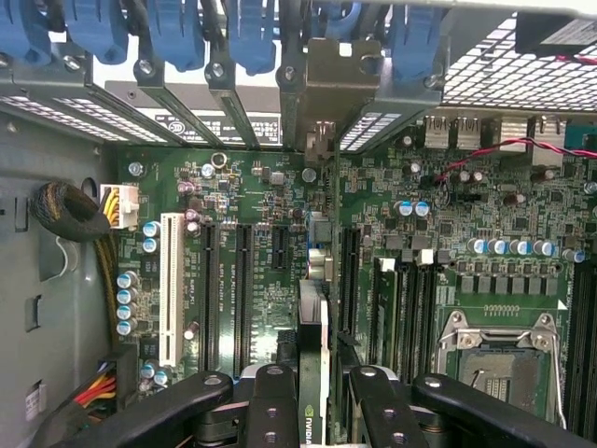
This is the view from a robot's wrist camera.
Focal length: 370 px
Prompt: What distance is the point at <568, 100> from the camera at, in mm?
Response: About 164 mm.

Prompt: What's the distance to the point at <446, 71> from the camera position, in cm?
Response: About 10.6 cm.

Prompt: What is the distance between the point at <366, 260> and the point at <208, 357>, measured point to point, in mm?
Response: About 109 mm.

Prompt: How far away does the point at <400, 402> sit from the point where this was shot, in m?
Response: About 0.087 m.

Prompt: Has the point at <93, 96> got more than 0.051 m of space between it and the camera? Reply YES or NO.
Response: YES.

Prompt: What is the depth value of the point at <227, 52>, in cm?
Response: About 10.0 cm.

